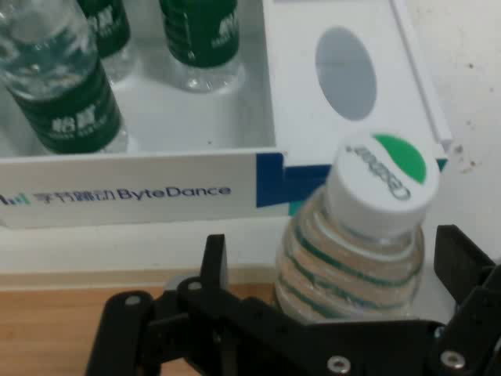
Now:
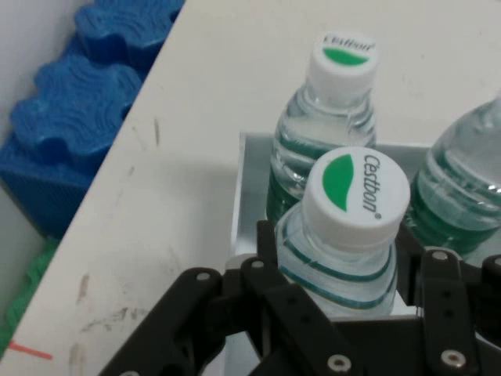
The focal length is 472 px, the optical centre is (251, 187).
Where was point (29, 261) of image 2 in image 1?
out of view
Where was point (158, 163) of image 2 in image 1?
out of view
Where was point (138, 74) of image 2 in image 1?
out of view
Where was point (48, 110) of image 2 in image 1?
out of view
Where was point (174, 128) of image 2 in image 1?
out of view
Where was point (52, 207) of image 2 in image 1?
out of view
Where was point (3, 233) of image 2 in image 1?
out of view
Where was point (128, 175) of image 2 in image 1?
out of view
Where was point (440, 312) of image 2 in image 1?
on the gripper
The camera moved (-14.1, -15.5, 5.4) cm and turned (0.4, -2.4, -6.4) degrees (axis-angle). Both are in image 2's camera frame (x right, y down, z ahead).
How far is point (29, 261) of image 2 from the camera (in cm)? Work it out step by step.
Match in image 1: out of view, so can't triangulate
Depth ≈ 62.0 cm
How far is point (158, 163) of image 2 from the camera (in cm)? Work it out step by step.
Match in image 1: out of view, so can't triangulate
Depth ≈ 41.9 cm
